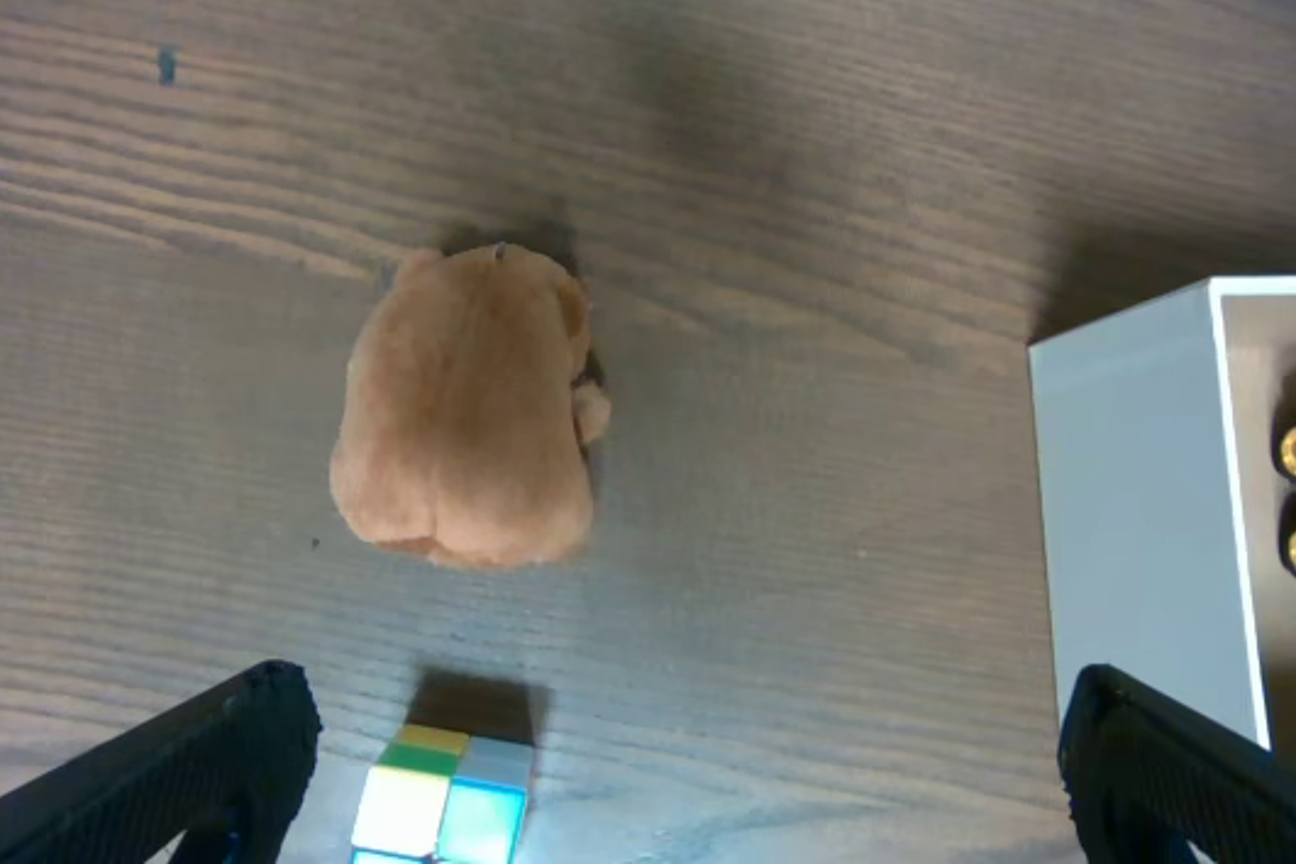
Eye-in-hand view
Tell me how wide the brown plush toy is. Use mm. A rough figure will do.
93 millimeters or so.
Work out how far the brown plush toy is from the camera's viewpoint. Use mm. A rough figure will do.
Somewhere near 231 millimeters.
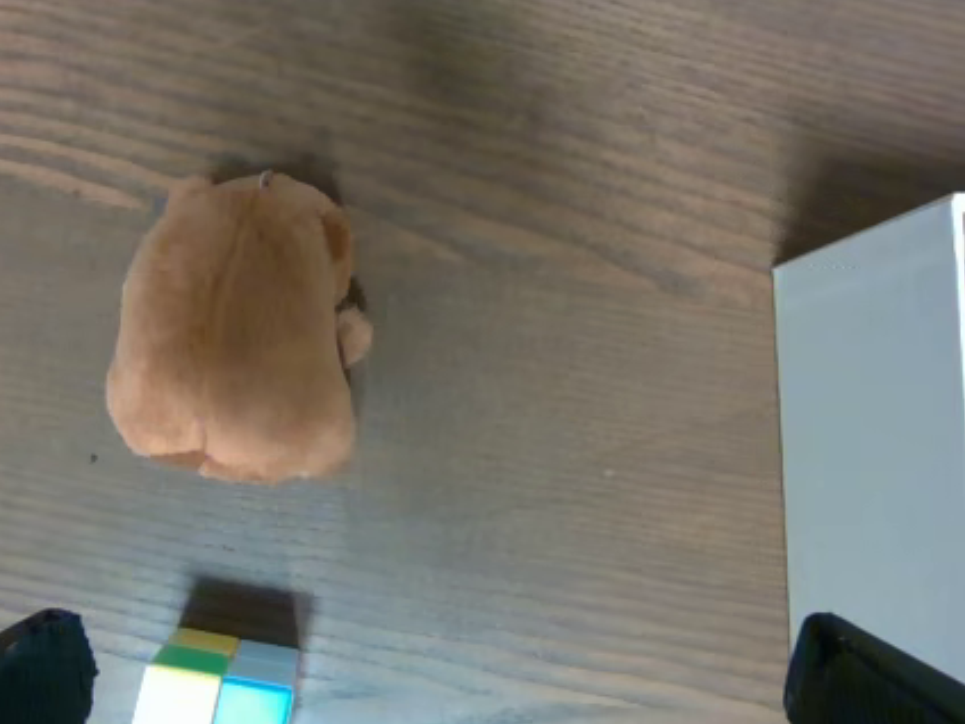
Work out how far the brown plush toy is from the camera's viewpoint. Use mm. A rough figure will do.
Somewhere near 228 millimeters.
